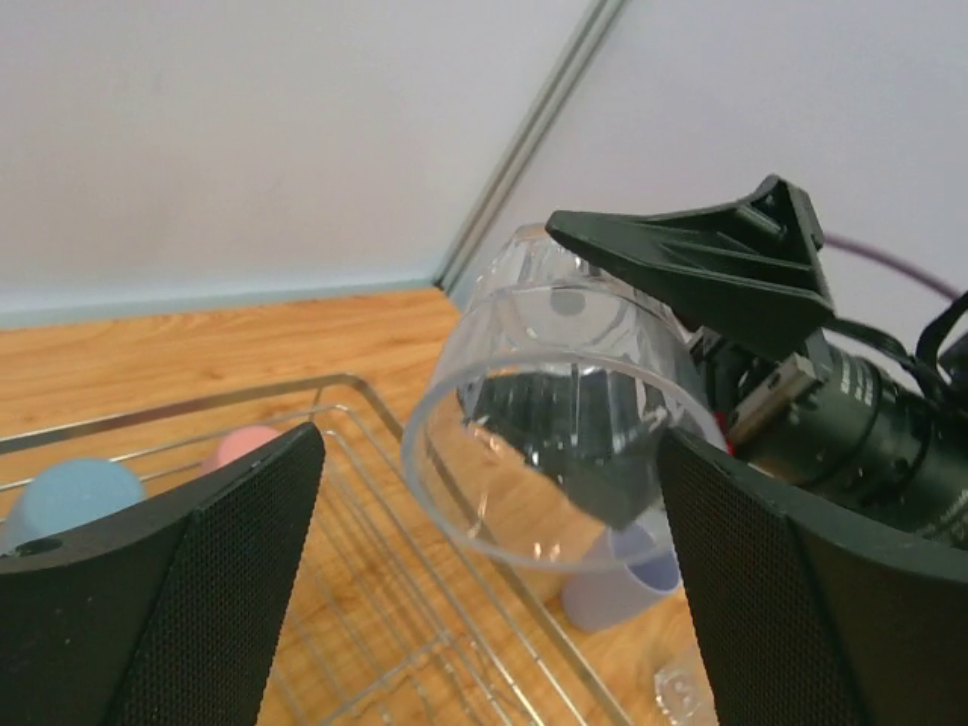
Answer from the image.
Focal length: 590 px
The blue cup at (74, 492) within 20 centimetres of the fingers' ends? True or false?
false
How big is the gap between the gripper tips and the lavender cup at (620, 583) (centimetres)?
around 41.5 centimetres
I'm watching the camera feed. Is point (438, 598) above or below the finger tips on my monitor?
below
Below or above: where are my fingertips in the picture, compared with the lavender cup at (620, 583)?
above
